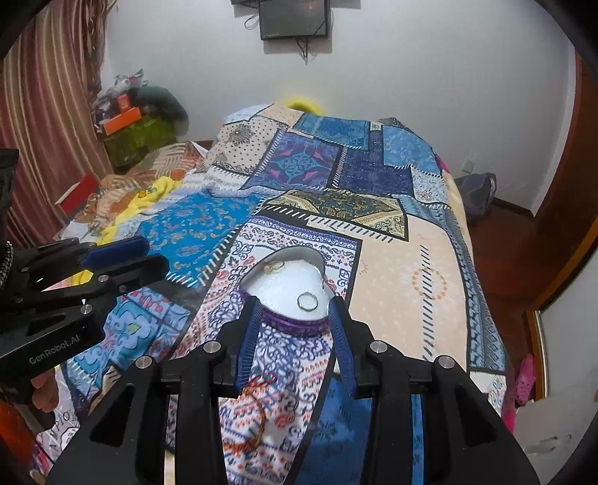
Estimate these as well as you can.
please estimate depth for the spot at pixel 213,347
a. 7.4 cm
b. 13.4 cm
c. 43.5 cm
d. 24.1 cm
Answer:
a.
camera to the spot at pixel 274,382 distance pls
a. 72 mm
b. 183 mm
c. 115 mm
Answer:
b.
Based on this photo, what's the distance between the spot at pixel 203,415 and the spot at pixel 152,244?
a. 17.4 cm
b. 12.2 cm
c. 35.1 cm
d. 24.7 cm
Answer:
c.
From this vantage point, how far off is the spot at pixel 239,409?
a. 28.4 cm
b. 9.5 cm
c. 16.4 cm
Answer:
c.
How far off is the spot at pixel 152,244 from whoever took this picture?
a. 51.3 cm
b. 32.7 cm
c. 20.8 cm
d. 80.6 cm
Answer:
b.
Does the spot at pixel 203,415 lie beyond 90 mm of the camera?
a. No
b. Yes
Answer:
a.
